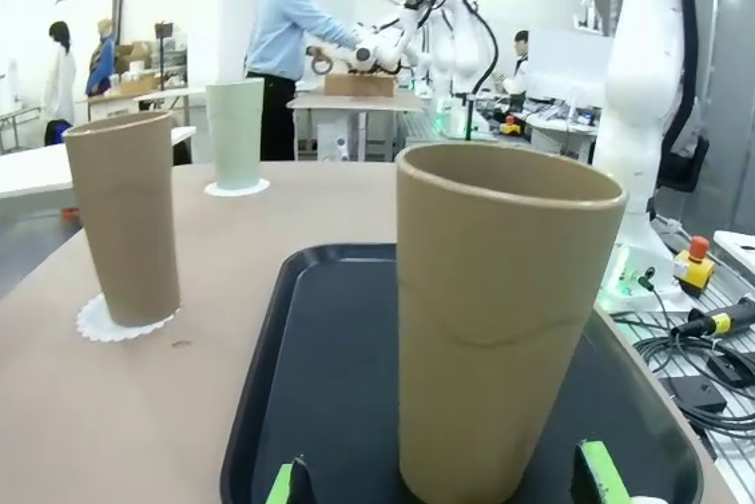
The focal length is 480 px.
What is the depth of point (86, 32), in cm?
365.2
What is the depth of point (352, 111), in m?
1.872
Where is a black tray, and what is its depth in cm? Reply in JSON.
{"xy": [320, 399], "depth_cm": 29.3}
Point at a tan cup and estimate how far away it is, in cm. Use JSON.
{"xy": [507, 229], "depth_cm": 14.0}
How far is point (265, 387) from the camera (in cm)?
29.0
